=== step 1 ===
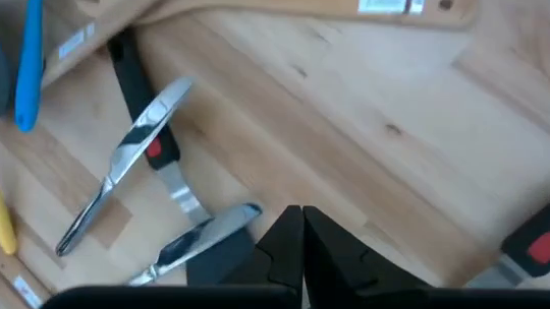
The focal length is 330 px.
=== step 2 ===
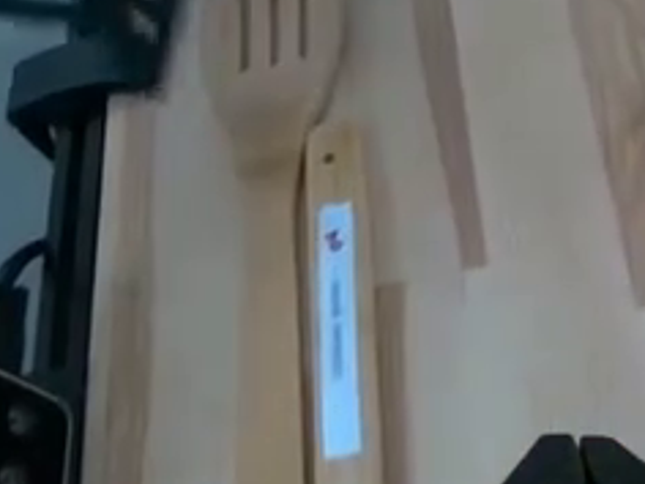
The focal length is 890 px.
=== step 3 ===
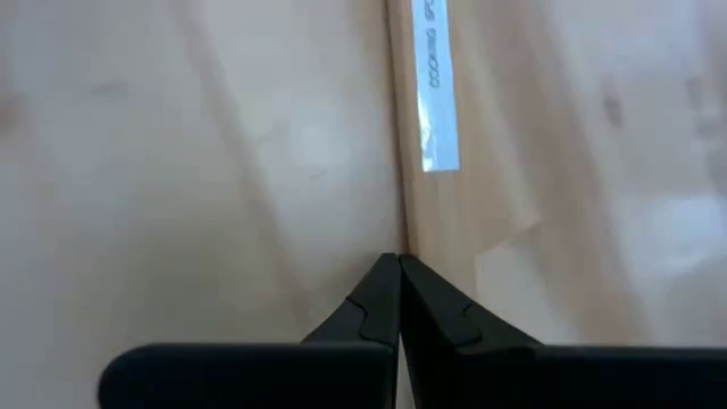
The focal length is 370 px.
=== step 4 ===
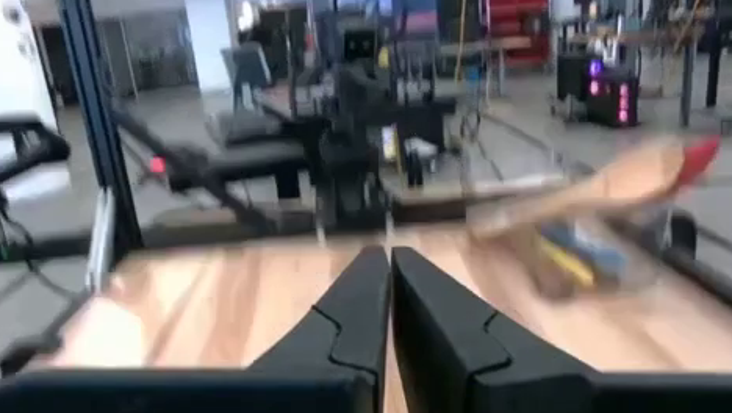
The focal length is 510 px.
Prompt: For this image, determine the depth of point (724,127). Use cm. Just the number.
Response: 468.1

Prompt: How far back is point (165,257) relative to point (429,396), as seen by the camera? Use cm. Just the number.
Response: 68.9

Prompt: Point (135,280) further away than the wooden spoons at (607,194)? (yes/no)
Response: yes

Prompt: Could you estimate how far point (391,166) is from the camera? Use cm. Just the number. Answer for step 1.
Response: 22.7

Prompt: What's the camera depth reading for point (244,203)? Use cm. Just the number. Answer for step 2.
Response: 33.2

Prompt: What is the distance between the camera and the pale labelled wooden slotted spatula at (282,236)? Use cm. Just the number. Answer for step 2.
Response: 31.9

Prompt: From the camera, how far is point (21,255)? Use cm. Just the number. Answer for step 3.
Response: 8.2

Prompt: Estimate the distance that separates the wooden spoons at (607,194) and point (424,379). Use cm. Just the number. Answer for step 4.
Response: 54.5

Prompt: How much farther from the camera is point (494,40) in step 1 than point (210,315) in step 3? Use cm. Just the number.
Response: 11.3

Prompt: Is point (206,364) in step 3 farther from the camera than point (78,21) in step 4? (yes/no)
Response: no

